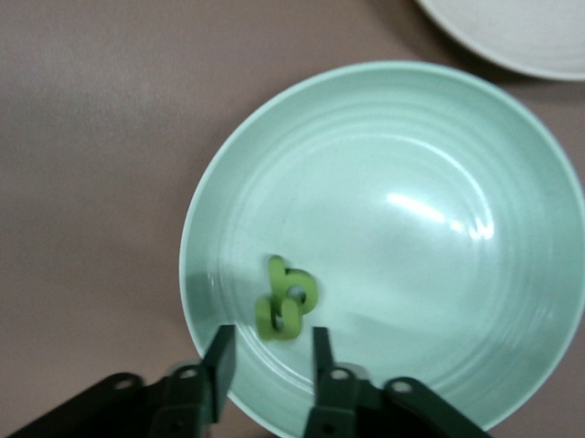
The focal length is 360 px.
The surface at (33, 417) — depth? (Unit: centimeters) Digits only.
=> 20.8
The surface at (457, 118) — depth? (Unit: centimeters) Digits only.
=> 17.0
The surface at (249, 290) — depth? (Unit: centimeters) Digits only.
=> 19.0
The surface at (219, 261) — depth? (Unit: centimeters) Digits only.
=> 18.3
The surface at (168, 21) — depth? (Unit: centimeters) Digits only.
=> 17.6
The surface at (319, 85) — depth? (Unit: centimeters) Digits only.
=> 15.7
